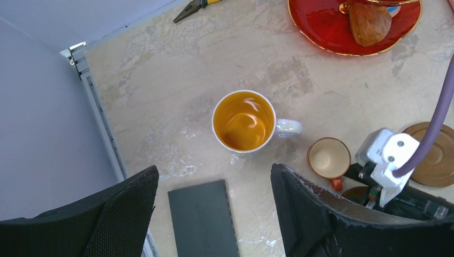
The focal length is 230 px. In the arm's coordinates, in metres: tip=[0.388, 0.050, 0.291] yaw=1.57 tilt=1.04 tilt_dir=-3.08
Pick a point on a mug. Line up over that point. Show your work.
Mug: at (244, 120)
Going straight down, the gripper lands at: (241, 176)
Error right in the picture ≈ 0.006 m
Error up in the picture ≈ 0.100 m
Picture right, in the arm's axes = (cos(yaw), sin(yaw)) = (cos(1.57), sin(1.57)) = (0.001, 1.000)
Picture up, in the arm's axes = (-sin(yaw), cos(yaw)) = (-1.000, 0.001)
Move = error right × picture right + error up × picture up = 0.006 × (0.001, 1.000) + 0.100 × (-1.000, 0.001) = (-0.100, 0.006) m
New position = tip + move = (0.388, 0.050) + (-0.100, 0.006) = (0.288, 0.056) m
Distance to move = √((-0.100)² + 0.006²) = 0.100 m
Already lined up (within 0.02 m)? 0.100 ≥ 0.02, so no
